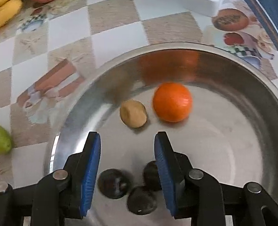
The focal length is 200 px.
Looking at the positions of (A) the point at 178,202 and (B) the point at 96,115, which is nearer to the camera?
(A) the point at 178,202

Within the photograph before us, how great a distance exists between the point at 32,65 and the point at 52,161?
0.15 meters

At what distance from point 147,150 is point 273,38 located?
207 mm

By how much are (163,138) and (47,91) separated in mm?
176

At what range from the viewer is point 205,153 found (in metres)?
0.18

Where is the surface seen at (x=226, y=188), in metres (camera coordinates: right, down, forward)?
(0.039, 0.034, 0.077)

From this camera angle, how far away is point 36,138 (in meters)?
0.21

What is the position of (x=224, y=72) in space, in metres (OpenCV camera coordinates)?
(0.084, -0.037, 0.178)

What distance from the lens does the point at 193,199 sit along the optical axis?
0.236 feet

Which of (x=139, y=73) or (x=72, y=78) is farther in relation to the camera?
(x=72, y=78)

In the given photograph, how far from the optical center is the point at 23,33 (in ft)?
0.86

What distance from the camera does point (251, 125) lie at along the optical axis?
0.573 ft

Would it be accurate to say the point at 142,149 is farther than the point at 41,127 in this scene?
No

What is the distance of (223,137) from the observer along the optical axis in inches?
7.15

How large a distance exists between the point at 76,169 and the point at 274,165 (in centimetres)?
17.5

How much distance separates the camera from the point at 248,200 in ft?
0.21

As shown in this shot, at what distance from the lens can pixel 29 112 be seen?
223 mm

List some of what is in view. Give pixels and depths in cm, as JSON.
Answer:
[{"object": "steel bowl", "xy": [264, 107], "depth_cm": 16.3}, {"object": "brown kiwi", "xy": [133, 113], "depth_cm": 18.2}]
